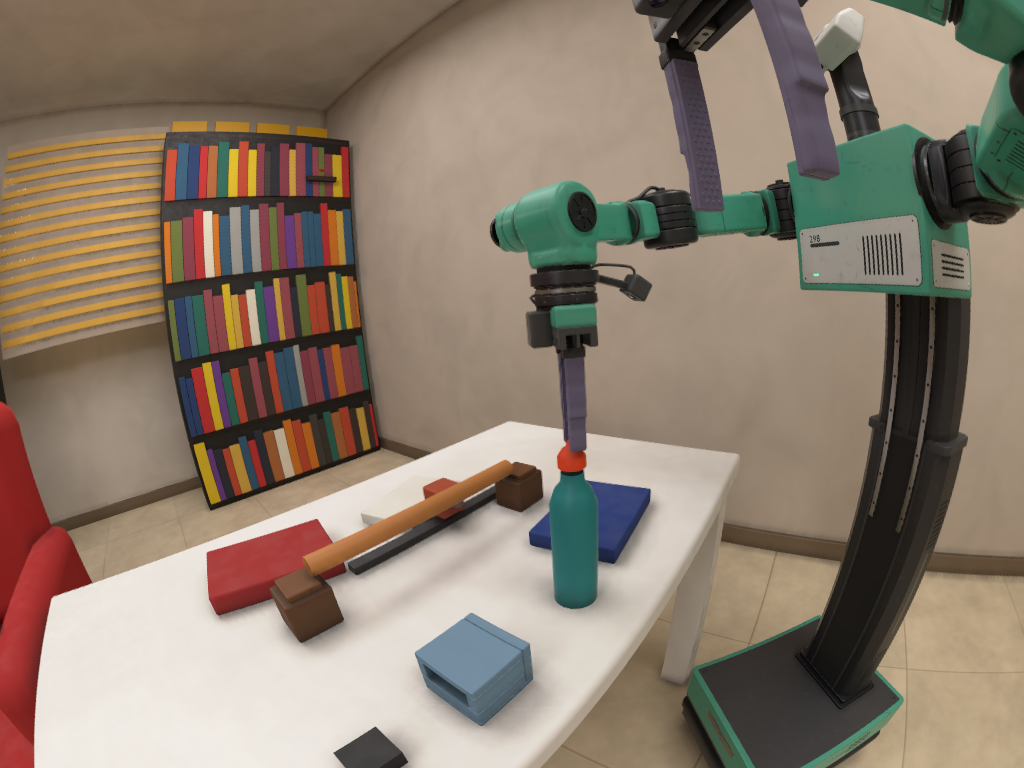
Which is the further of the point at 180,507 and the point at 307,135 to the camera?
the point at 307,135

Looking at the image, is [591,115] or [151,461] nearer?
[591,115]

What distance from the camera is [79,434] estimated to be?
179.3 cm

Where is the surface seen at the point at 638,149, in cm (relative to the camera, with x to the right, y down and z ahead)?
(53.9, -100.0, 150.7)

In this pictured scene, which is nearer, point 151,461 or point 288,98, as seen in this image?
point 151,461

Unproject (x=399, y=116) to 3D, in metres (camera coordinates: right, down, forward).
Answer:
(-0.793, -1.887, 2.413)

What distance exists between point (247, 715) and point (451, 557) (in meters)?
0.378

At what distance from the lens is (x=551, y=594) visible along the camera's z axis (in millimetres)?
486

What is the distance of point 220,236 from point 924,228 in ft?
10.296

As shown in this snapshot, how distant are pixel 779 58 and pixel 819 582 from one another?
179.1 centimetres

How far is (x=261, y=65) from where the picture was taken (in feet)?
6.668

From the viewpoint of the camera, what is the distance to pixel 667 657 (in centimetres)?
94.6

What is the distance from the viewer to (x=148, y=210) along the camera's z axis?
184.0 centimetres

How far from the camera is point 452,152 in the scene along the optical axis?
2.176 m

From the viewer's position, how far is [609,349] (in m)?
1.833

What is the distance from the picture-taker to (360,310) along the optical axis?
10.375 feet

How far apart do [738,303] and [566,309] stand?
1352 mm

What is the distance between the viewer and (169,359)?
7.797ft

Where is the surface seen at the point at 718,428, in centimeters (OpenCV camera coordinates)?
(86.1, 18.6, 156.7)

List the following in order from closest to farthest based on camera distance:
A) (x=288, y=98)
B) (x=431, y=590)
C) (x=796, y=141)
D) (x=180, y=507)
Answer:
(x=796, y=141) → (x=431, y=590) → (x=180, y=507) → (x=288, y=98)

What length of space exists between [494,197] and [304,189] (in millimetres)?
1587

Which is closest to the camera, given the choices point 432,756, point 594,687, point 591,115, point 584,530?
point 432,756

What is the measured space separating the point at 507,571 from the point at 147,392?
322.3 cm
